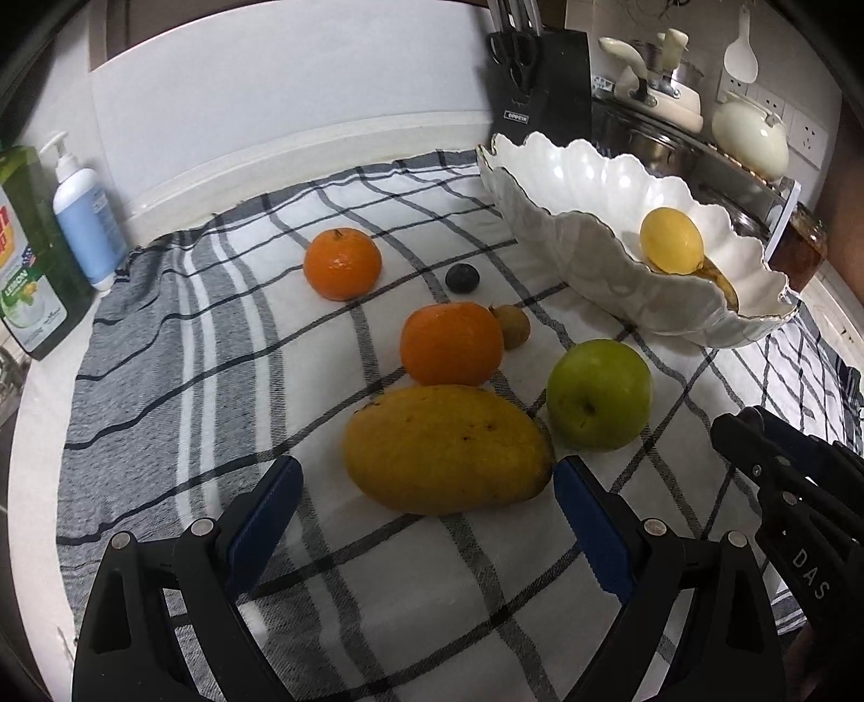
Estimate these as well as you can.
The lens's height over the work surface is 13.1cm.
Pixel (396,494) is 2.4cm above the work surface.
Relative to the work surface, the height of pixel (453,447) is 3.2cm.
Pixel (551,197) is 1.7cm above the work surface.
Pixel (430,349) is 3.1cm above the work surface.
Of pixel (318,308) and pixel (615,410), pixel (615,410) is higher.
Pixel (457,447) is 3.2cm above the work surface.
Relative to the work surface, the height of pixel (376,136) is 3.6cm.
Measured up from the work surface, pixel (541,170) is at 3.8cm.
